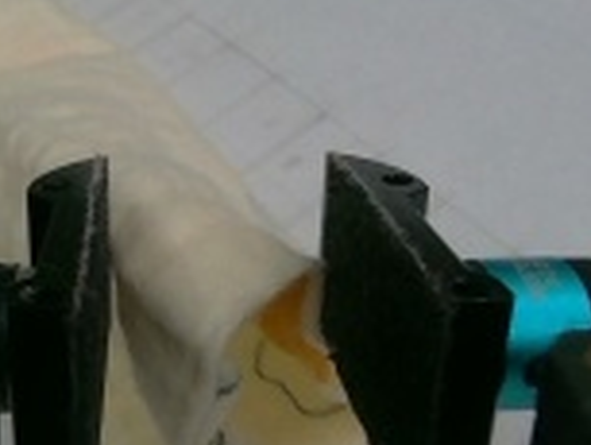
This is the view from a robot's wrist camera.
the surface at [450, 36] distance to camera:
229 millimetres
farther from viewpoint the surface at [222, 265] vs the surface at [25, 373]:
the surface at [222, 265]
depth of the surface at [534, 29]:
228 millimetres
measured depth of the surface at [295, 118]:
217 millimetres
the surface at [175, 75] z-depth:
230 millimetres
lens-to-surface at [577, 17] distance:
229 millimetres
